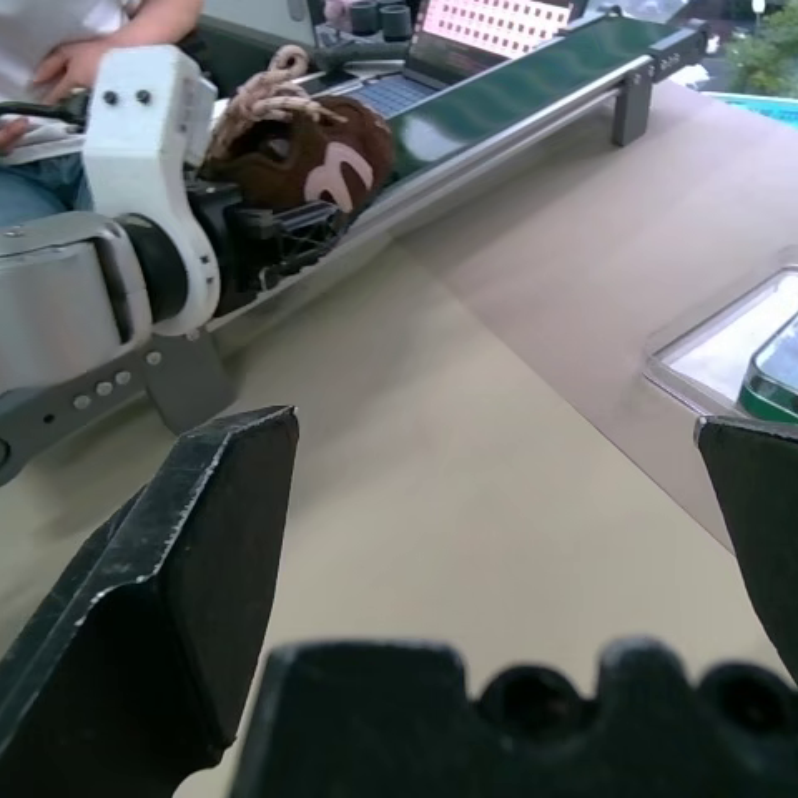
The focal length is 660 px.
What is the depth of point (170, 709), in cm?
6.4
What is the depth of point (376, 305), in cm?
45.3
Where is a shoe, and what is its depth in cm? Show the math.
Pixel: (290, 148)
Endpoints: (235, 98), (365, 207)
Span in the image = √((365 - 235)² + (207 - 98)²) = 170 px
Actual span ≈ 8.7 cm
Distance from the camera = focal length · actual span / span in the image = 660 · 8.7 / 170 = 33.8 cm
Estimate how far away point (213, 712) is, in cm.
6.5
